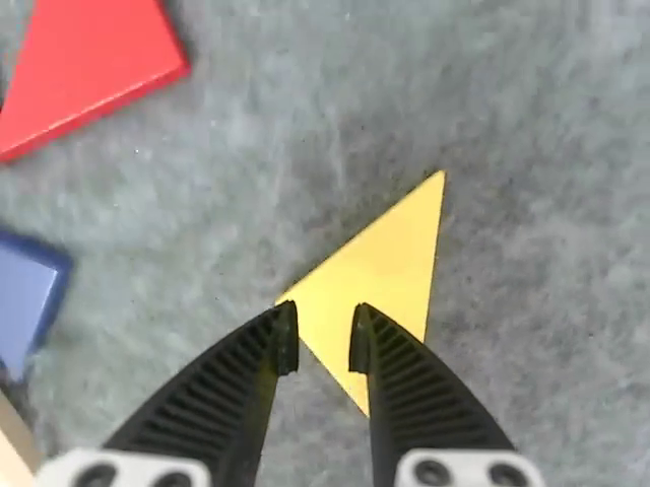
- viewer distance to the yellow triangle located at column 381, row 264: 155 millimetres
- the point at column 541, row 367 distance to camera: 160 millimetres
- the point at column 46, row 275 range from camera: 154 millimetres
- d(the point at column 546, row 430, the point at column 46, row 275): 179 millimetres
